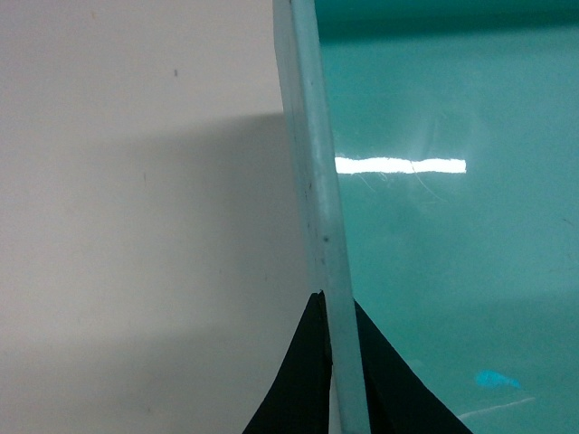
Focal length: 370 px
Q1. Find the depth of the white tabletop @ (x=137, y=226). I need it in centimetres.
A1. 20.0 cm

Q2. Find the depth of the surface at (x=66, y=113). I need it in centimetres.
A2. 21.1 cm

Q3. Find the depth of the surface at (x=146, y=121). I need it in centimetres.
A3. 21.4 cm

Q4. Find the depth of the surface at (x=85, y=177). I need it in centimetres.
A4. 20.4 cm

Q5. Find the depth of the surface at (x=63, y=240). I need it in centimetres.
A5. 19.5 cm

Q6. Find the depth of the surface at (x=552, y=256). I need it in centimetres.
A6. 16.6 cm

